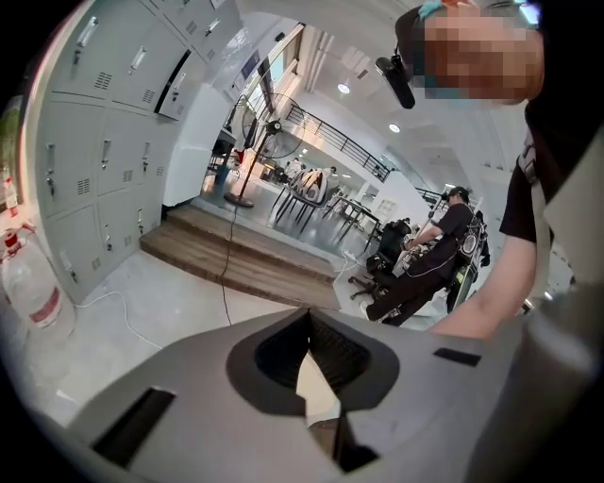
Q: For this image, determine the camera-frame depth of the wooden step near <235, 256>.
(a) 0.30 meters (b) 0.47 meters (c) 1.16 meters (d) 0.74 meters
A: (c)
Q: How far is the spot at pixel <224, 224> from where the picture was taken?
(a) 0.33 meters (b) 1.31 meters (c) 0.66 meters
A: (b)
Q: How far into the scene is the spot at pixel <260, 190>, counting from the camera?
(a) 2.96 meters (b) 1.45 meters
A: (a)
